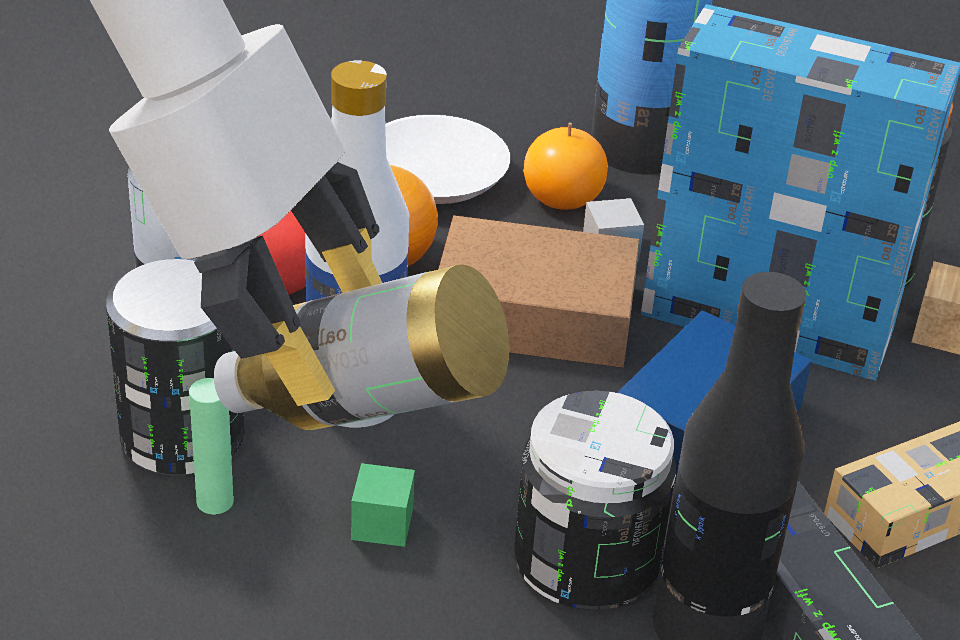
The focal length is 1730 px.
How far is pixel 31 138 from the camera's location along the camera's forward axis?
1.293 m

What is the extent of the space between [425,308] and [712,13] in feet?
1.331

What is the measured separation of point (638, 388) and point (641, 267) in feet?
0.602

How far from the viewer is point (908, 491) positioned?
3.238ft

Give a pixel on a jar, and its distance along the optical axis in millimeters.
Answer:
[594, 500], 900 millimeters

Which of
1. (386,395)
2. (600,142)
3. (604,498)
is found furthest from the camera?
(600,142)

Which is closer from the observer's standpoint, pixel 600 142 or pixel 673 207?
pixel 673 207

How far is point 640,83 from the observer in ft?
4.108

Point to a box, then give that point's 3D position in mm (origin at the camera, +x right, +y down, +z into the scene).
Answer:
(796, 178), at (193, -86, 1058)

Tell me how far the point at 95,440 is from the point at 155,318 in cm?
12.0

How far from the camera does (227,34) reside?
0.736 meters

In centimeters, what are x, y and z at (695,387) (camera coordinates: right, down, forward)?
(13.0, 4.1, 104.5)

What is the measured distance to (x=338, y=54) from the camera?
4.642 feet

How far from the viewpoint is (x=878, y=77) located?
1020 mm

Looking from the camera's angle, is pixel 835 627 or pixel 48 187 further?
pixel 48 187

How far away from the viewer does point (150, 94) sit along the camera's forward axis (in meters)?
0.738

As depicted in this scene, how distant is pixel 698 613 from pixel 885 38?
0.739m

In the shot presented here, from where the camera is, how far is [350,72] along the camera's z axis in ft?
3.092

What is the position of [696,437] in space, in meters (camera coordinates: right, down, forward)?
(0.107, 0.058, 0.853)
